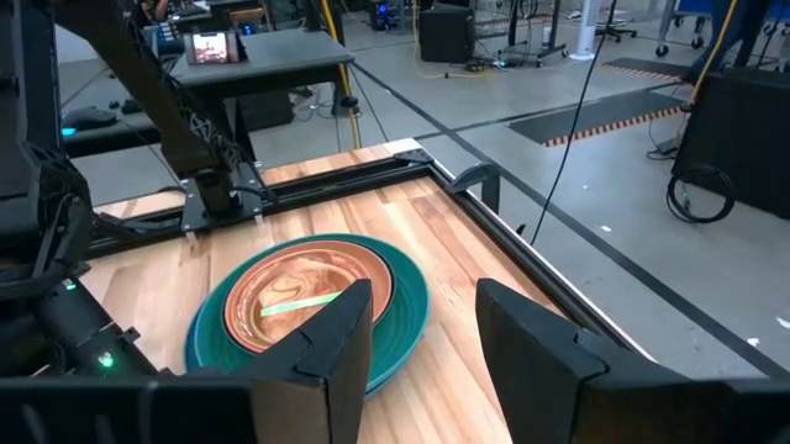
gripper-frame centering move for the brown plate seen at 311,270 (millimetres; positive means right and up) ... [-112, -174]
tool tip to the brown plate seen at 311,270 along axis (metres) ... 0.348
